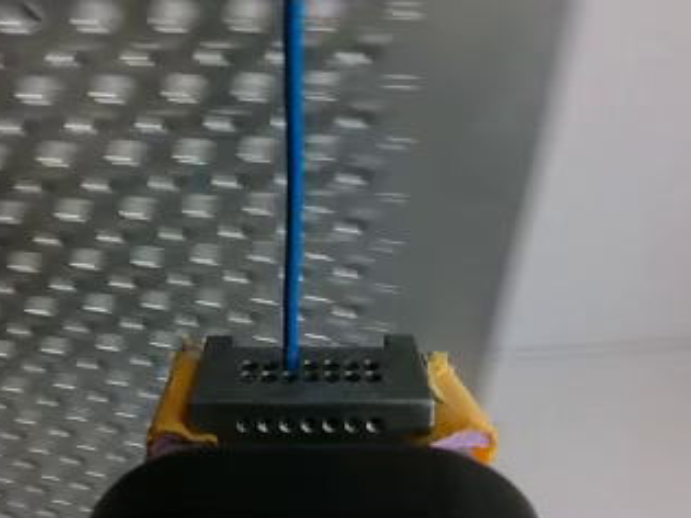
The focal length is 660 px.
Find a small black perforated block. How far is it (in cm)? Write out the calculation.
Position in the image: (356, 393)
Edges: (194, 389), (428, 389)
Size in the image = 428 - 194 = 234 px
Real size ~ 4.0 cm
Depth = focal length * real size / size in the image = 660 * 4.0 / 234 = 11.3 cm
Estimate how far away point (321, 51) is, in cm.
18.5
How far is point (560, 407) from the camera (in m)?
0.31
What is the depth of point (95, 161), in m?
0.20
